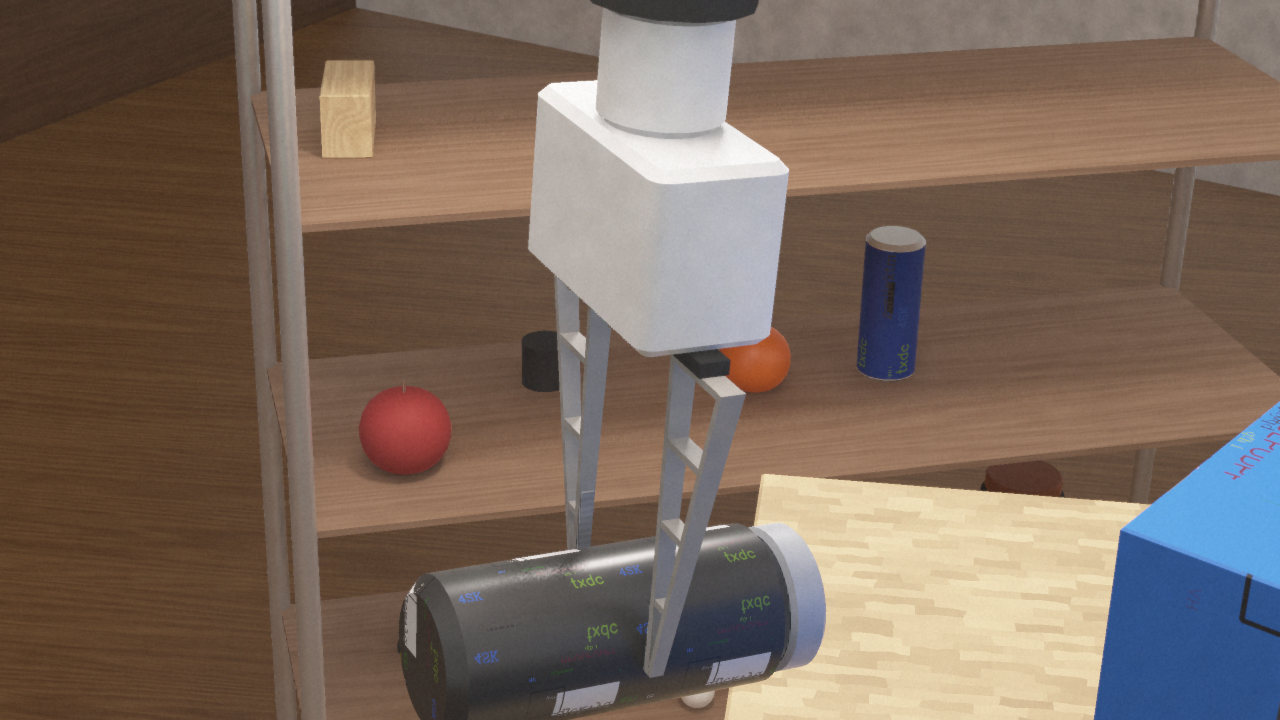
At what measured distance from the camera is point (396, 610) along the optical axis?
2.029 metres

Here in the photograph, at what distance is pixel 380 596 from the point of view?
6.727 ft

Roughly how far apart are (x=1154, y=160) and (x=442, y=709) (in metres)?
1.123

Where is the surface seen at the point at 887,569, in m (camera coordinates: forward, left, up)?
(1.194, -0.139, -0.118)

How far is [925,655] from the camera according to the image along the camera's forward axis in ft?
3.662

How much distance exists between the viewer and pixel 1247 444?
25.38 inches

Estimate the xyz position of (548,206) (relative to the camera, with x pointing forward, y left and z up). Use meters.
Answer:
(0.726, 0.031, 0.053)

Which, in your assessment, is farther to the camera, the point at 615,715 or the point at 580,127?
the point at 615,715

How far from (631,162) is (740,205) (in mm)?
37

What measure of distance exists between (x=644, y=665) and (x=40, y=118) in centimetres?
347.4

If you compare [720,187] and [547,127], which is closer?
[720,187]

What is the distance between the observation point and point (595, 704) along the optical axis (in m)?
0.752

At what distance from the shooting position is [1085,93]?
6.089 ft

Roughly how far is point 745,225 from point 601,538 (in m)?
2.025

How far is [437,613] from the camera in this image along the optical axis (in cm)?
72.9

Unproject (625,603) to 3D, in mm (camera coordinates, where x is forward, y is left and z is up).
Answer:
(749, 5, -86)

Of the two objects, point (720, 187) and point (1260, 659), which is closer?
point (1260, 659)

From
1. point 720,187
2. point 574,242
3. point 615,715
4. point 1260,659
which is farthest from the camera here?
point 615,715

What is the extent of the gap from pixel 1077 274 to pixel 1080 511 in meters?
2.274

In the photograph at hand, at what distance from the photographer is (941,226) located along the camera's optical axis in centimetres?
365.0

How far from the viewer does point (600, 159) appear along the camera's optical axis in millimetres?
684

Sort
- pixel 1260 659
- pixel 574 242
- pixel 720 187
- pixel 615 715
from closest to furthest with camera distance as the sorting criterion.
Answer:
1. pixel 1260 659
2. pixel 720 187
3. pixel 574 242
4. pixel 615 715

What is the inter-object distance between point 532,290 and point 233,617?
3.326ft
